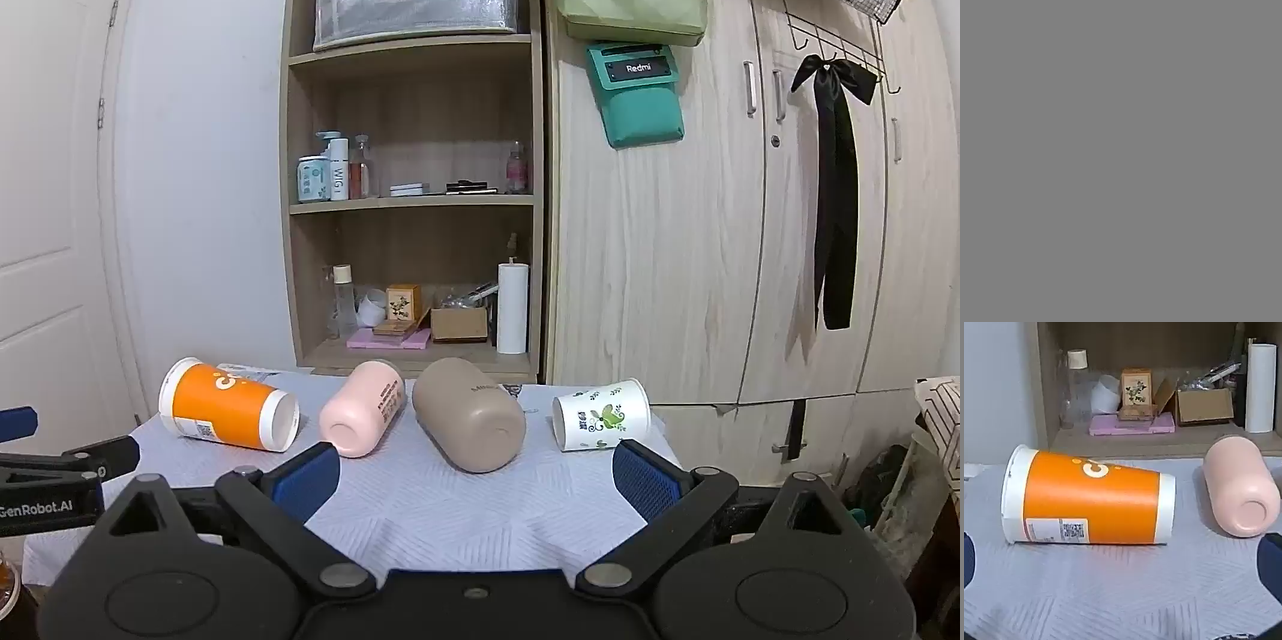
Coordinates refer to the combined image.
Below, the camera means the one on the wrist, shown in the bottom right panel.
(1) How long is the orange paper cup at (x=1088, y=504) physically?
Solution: 5.5 in
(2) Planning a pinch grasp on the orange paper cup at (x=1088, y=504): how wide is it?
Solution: 2.8 in
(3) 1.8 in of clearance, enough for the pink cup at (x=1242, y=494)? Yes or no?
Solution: No
